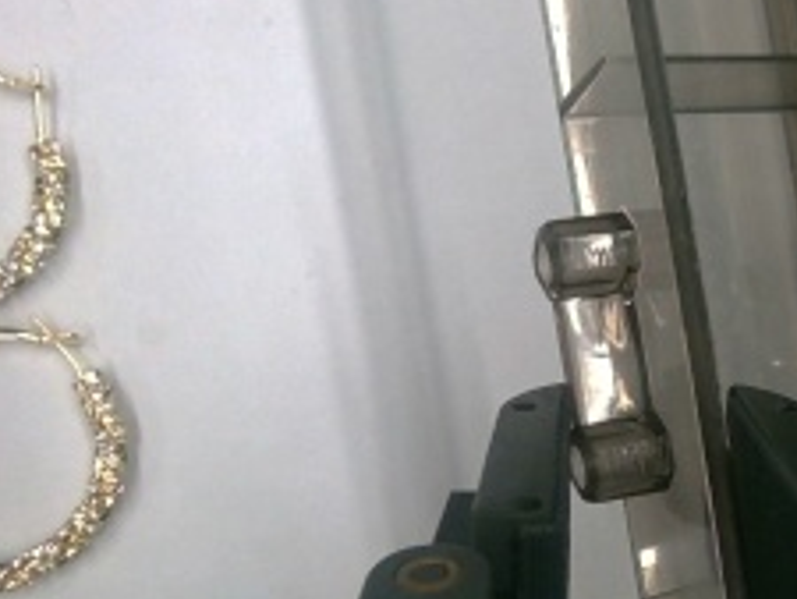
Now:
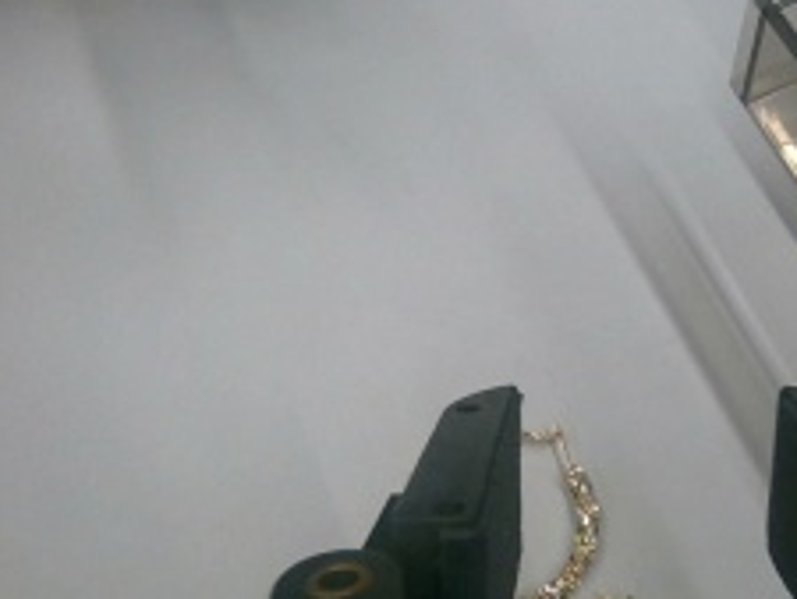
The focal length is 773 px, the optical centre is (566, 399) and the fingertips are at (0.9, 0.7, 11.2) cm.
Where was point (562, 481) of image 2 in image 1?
[28, 156]
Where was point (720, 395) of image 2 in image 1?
[326, 114]
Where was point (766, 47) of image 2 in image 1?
out of view
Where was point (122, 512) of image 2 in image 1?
out of view
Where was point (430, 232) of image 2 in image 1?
out of view
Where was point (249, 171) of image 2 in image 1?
out of view
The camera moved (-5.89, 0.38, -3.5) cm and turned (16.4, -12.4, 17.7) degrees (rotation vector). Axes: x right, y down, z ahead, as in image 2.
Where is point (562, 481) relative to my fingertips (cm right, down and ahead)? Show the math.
In image 1: (28, 156)
Lens distortion: small
Corrected for the turn = (28, 156) rotated by (-16.4, 12.4, -17.7) degrees = (243, 523)
Disparity in x = 243 - 562 = -319 px
Pixels from centre = 243 - 566 = -323 px
Depth = (focal length * move right - pixels from centre * move ahead) / disparity = (773 * (-5.89) - (-323) * (-3.5)) / (-319) = (-4552.97 - 1130.5) / (-319) = -5683.47 / (-319) = 17.8 cm
Right of the camera = (x - centre x) * depth / focal length = (562 - 566) * 17.8 / 773 = -0.1 cm
Down from the camera = (y - centre y) * depth / focal length = (481 - 399) * 17.8 / 773 = 1.9 cm
From the fingertips = (right, down, depth) - fingertips = (-0.1, 1.9, 17.8) - (0.9, 0.7, 11.2) = (-1.0, 1.2, 6.6) cm
Between the fingers? no
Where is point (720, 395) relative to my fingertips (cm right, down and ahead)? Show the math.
In image 1: (326, 114)
Lens distortion: small
Corrected for the turn = (326, 114) rotated by (-16.4, 12.4, -17.7) degrees = (471, 405)
Disparity in x = 471 - 720 = -249 px
Pixels from centre = 471 - 566 = -95 px
Depth = (focal length * move right - pixels from centre * move ahead) / disparity = (773 * (-5.89) - (-95) * (-3.5)) / (-249) = (-4552.97 - 332.5) / (-249) = -4885.47 / (-249) = 19.6 cm
Right of the camera = (x - centre x) * depth / focal length = (720 - 566) * 19.6 / 773 = 3.9 cm
Down from the camera = (y - centre y) * depth / focal length = (395 - 399) * 19.6 / 773 = -0.1 cm
From the fingertips = (right, down, depth) - fingertips = (3.9, -0.1, 19.6) - (0.9, 0.7, 11.2) = (3.0, -0.8, 8.4) cm
Between the fingers? no
